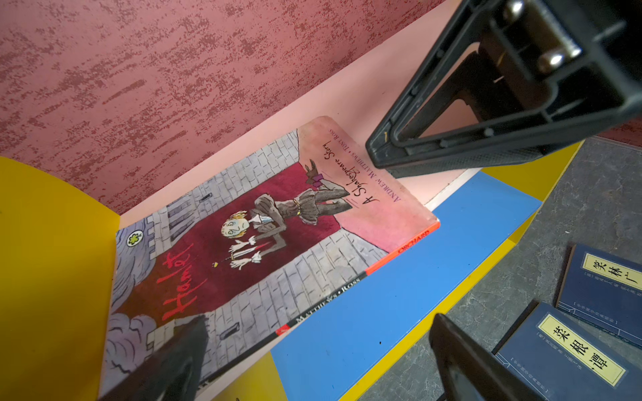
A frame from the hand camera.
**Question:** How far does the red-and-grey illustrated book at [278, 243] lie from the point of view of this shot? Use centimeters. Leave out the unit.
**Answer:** 14.7

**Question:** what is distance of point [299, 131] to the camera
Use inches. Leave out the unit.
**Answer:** 8.0

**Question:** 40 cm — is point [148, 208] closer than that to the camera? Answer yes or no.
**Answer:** yes

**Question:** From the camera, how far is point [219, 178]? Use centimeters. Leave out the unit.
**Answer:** 20.1

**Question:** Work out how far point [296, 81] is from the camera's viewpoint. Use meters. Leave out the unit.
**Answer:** 0.475

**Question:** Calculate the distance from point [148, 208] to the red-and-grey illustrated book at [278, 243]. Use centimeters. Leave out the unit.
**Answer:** 17.0

